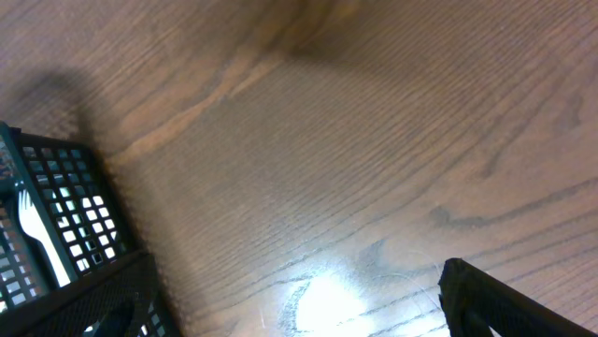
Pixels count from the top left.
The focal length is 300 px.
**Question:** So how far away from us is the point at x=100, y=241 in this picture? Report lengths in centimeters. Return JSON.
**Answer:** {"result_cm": 25.9}

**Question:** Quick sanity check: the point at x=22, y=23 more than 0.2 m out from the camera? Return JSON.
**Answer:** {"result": true}

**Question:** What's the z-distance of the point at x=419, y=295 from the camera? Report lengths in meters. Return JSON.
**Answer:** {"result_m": 0.263}

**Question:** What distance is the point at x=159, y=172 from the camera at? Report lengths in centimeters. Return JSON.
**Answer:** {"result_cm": 29.5}

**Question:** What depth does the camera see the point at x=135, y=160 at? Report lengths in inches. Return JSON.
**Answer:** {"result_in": 11.8}

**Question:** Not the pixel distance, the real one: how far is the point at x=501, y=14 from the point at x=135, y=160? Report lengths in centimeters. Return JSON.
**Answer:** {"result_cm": 35.0}

